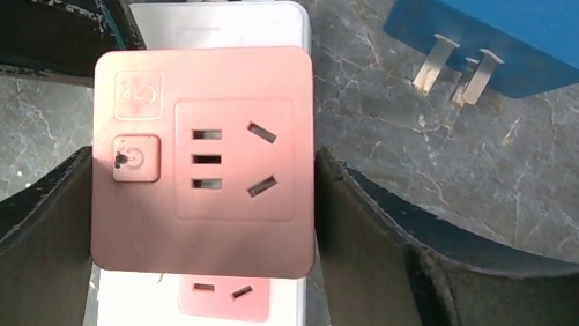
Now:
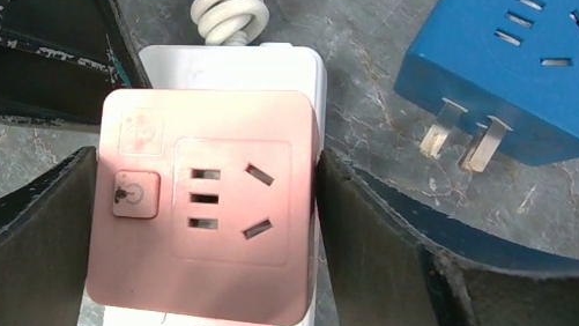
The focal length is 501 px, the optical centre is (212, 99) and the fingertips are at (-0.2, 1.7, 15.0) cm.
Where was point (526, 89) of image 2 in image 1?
[521, 20]
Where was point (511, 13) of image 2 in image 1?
out of view
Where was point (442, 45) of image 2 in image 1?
out of view
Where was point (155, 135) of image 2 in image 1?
[152, 98]
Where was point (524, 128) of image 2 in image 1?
[515, 60]
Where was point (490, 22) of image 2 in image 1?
out of view
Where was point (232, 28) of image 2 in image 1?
out of view
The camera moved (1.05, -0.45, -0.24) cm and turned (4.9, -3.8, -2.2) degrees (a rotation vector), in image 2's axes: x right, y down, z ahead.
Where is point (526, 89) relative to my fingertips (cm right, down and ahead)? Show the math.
Same point in image 1: (521, 20)
Lens distortion: small
With the camera's turn undone = (521, 20) rotated by (-4.9, 3.8, 2.2) degrees = (568, 74)
Shift in x = 568 - 526 = 42 px
Pixels from centre = 568 - 212 = 356 px
Depth = (focal length * move right - pixels from centre * move ahead) / shift = (501 * 1.05 - 356 * (-0.24)) / 42 = (526.05 - (-85.44)) / 42 = 611.49 / 42 = 14.6 cm
Right of the camera = (x - centre x) * depth / focal length = (526 - 212) * 14.6 / 501 = 9.2 cm
Down from the camera = (y - centre y) * depth / focal length = (89 - 99) * 14.6 / 501 = -0.3 cm
Offset = (right, down, depth) - fingertips = (9.2, -0.3, 14.6) - (-0.2, 1.7, 15.0) = (9.4, -2.0, -0.4) cm
Is that point where the fingertips would close? no
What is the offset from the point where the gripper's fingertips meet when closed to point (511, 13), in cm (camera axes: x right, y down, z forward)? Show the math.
Same point in image 1: out of view, so can't triangulate
Estimated depth ~ 14.9 cm
Right of the camera = (x - centre x) * depth / focal length = (511 - 212) * 14.9 / 501 = 8.9 cm
Down from the camera = (y - centre y) * depth / focal length = (13 - 99) * 14.9 / 501 = -2.6 cm
Offset = (right, down, depth) - fingertips = (8.9, -2.6, 14.9) - (-0.2, 1.7, 15.0) = (9.1, -4.3, -0.1) cm
Is that point where the fingertips would close? no
